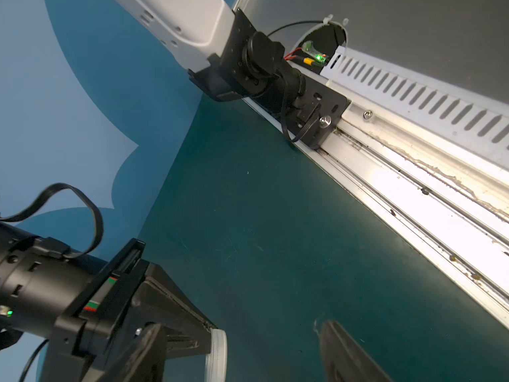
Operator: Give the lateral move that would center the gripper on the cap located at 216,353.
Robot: I'd say 1.9 cm to the left.
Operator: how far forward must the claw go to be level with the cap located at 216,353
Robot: Roughly 3.4 cm ahead of the tips.
